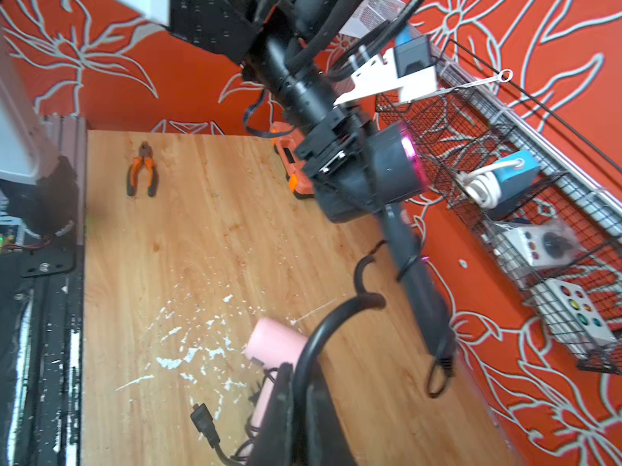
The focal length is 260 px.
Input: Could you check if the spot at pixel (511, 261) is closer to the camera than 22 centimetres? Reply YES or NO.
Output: NO
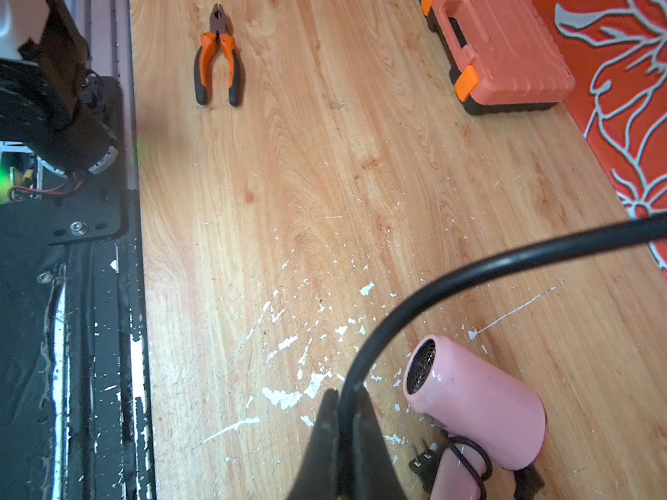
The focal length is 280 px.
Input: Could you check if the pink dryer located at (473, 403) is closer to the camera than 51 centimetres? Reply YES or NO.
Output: YES
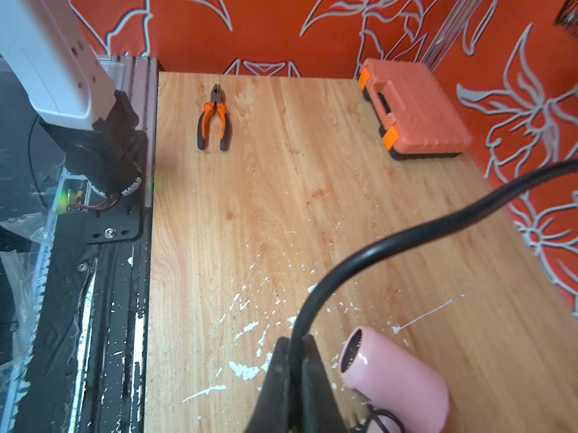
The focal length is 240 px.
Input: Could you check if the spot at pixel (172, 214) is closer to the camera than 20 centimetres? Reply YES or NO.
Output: NO
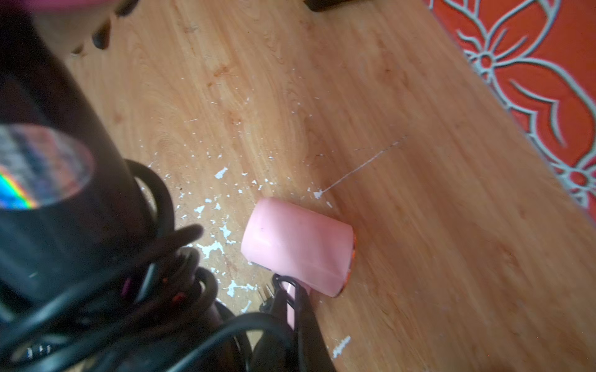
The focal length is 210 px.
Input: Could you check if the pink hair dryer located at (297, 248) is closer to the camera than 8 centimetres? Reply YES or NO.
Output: NO
